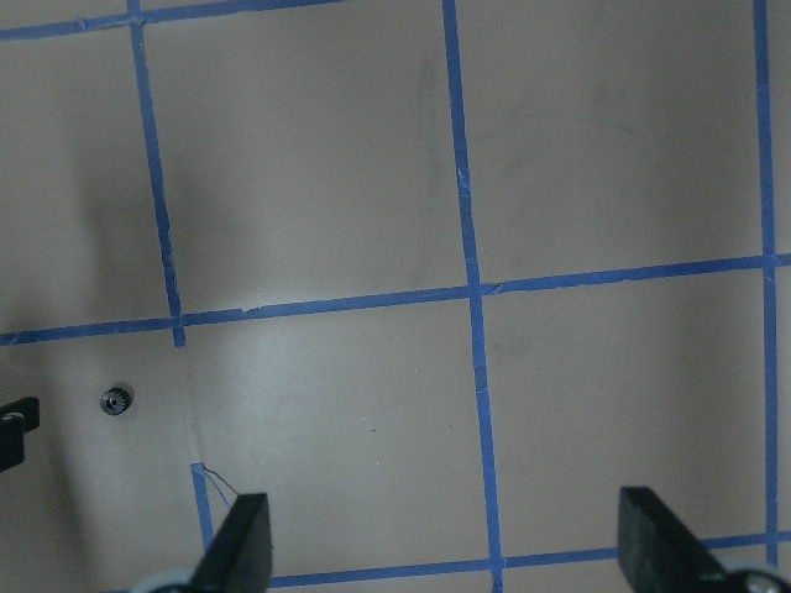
To be level with the small toothed wheel at (116, 400), the gripper must still advance 31 cm.
With respect to the gripper tips, the lateral displacement of the small toothed wheel at (116, 400) is 25 cm left.
